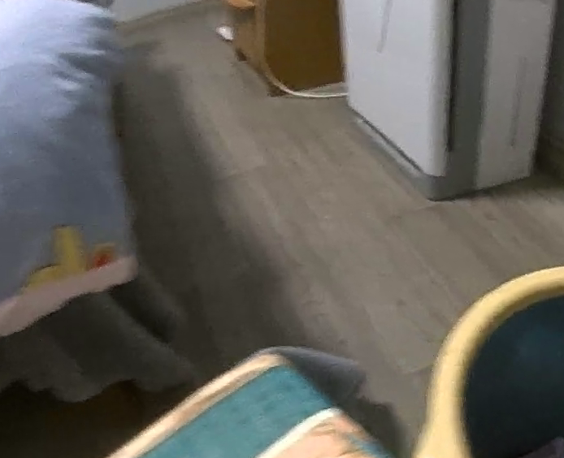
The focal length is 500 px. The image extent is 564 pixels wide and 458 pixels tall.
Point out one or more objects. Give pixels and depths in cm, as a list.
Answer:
- white appliance [442, 28]: 67.7 cm
- wooden cabinet [288, 3]: 119.0 cm

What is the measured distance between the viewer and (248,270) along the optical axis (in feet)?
2.560

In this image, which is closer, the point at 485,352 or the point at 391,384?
the point at 485,352

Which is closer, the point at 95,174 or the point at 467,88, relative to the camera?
the point at 95,174

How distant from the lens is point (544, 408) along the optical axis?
1.240ft

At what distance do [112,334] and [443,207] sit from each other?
0.593 metres

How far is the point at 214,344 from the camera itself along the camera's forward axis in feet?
2.193

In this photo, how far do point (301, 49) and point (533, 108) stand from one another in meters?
0.672

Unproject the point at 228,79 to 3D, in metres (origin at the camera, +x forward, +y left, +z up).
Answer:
(1.538, 0.180, 0.474)

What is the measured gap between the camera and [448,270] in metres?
0.712

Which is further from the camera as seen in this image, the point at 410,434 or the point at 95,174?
the point at 410,434

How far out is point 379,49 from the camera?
868 millimetres

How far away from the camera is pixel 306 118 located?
3.958 ft

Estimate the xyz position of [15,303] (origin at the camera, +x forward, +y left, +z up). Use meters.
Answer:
(0.342, 0.206, -0.044)

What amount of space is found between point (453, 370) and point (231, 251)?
0.591 metres

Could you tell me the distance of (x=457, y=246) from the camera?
2.462 feet

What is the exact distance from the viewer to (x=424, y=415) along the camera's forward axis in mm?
528

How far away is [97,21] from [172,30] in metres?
2.206
